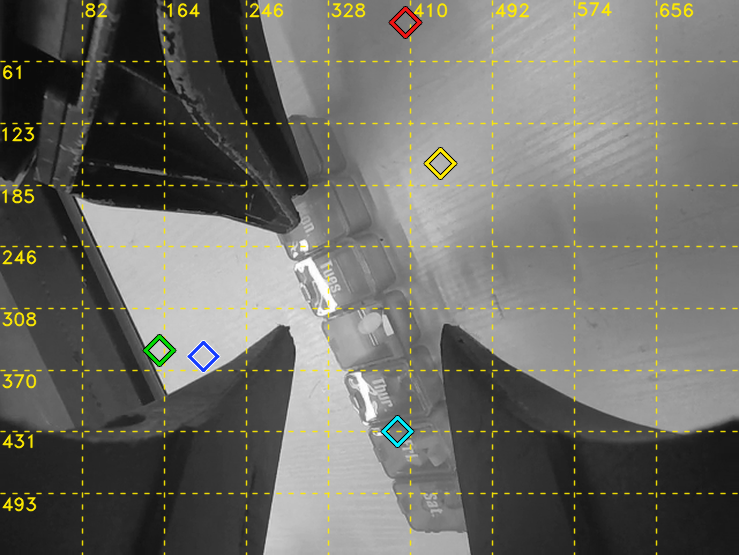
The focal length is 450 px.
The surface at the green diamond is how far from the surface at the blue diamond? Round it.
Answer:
Estimated: 5 cm.
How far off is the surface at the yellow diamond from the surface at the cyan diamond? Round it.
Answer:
Close to 12 cm.
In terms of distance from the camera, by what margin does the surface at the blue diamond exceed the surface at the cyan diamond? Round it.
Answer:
Depth difference is 10 cm.
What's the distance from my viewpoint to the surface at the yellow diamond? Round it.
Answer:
Looks like 19 cm.
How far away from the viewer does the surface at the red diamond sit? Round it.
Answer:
Looks like 18 cm.
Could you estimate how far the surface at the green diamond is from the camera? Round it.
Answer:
Approximately 33 cm.
